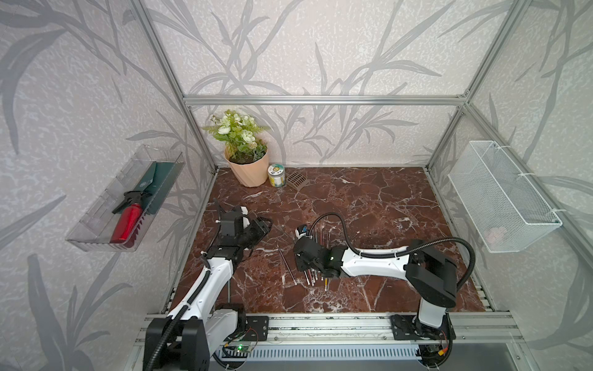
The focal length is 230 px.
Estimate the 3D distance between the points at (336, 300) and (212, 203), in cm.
70.6
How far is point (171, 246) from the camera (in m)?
0.92
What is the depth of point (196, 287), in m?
0.49
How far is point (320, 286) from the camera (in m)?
0.84
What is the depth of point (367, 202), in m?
1.08
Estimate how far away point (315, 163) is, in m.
1.27
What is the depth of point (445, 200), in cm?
114.4
